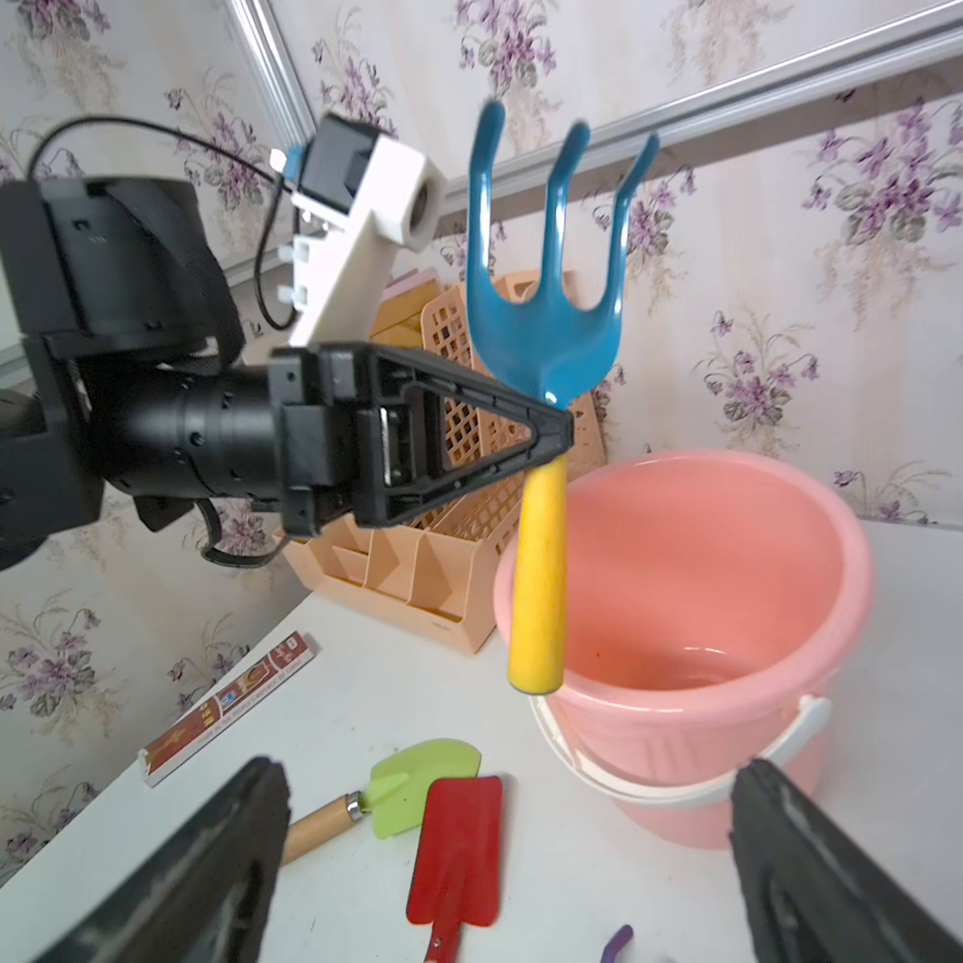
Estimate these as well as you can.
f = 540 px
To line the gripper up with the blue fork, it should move 2.0 cm right and 3.2 cm up.
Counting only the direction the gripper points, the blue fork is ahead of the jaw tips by 16.6 cm.
